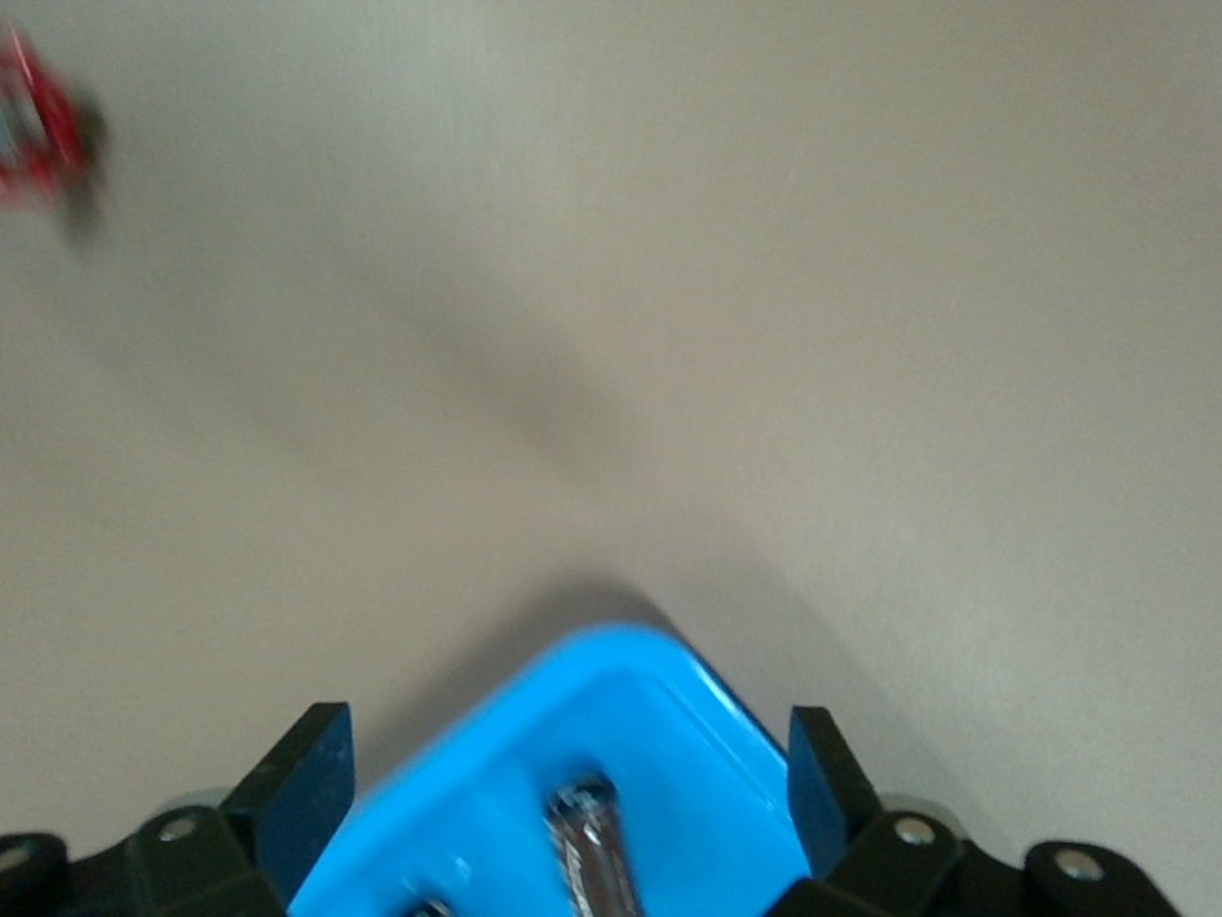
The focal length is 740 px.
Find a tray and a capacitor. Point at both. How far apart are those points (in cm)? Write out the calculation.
Tray: pixel (678, 738), depth: about 29.0 cm
Capacitor: pixel (594, 853), depth: about 27.2 cm
Offset across the image: about 4.8 cm
Depth offset = 29.0 - 27.2 = 1.8 cm
Distance = sqrt(offset across the image^2 + depth offset^2) = sqrt(4.8^2 + 1.8^2) = 5.1 cm
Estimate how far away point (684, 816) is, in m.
0.29
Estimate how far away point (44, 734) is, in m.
0.30
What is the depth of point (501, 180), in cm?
26.5
